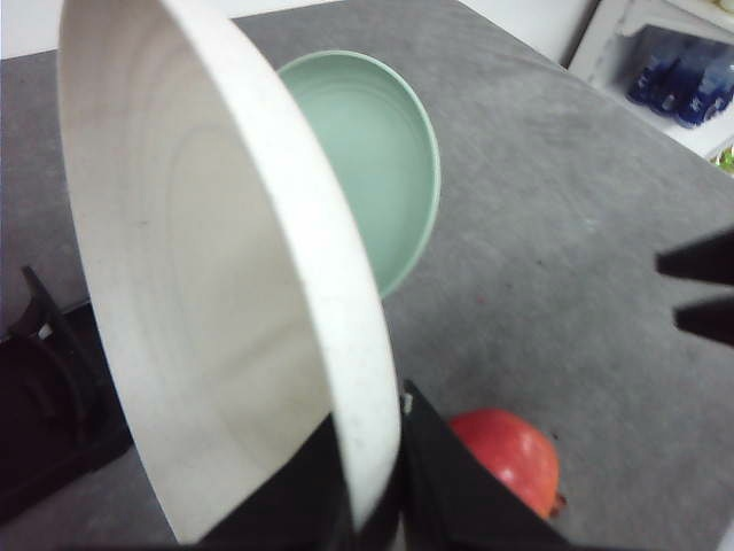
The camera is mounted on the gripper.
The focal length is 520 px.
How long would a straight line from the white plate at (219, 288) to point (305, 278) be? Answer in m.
0.127
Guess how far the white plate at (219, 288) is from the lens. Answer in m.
0.187
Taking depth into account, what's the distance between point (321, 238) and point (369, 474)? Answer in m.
0.040
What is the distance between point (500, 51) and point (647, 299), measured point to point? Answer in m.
0.495
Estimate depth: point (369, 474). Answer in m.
0.085
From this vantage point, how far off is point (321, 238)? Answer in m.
0.073
